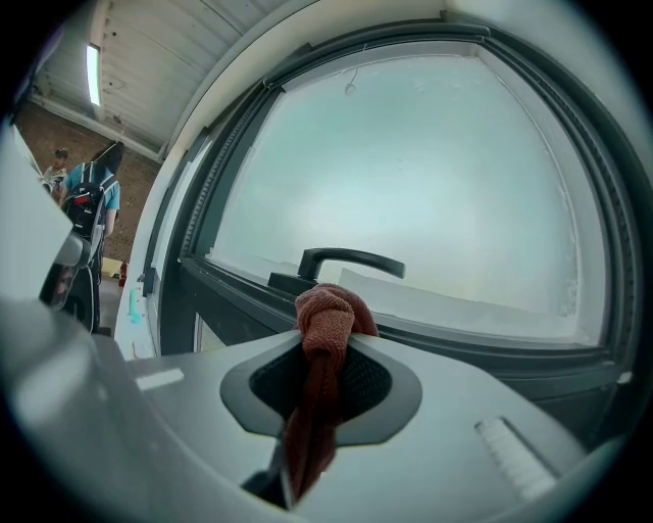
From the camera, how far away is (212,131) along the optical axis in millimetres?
1353

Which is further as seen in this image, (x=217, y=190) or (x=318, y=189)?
(x=217, y=190)

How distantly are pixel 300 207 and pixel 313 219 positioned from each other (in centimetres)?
4.1

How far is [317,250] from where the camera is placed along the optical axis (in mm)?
185

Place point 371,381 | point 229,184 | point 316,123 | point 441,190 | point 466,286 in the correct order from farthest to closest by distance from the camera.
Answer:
point 229,184
point 316,123
point 441,190
point 466,286
point 371,381

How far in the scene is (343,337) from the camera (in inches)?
3.20

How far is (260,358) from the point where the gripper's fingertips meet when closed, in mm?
51

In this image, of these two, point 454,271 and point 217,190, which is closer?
point 454,271

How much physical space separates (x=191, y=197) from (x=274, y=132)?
325mm

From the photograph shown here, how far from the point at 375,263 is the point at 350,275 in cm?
6.0

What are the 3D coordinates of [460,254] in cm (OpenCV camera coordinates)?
(15.0, -0.2, 14.2)

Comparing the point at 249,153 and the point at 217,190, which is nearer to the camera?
the point at 217,190

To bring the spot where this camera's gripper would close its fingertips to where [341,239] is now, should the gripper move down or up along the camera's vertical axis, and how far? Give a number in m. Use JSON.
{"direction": "up", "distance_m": 0.077}

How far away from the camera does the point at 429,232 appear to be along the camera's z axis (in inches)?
6.43

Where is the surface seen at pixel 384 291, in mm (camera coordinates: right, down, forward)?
(67, 41, 174)

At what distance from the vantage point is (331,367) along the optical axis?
78mm

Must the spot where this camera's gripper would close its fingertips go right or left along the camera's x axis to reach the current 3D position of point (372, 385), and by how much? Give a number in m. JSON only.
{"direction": "right", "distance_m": 0.030}

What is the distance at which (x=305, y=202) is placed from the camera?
26.0cm

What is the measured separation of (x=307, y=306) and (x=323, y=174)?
0.242 m

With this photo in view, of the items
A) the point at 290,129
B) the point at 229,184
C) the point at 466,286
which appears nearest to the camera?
the point at 466,286

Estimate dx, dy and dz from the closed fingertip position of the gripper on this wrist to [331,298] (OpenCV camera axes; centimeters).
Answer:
(0.9, -2.7, -1.4)

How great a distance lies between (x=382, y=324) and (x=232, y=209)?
18.19 inches

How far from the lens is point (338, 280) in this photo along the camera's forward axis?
7.95 inches

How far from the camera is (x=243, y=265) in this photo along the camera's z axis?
12.09 inches

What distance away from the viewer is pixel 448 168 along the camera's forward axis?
0.162m

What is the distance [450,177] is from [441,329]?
0.618 feet

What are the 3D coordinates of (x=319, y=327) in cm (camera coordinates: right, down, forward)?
(-0.4, 4.0, 8.4)
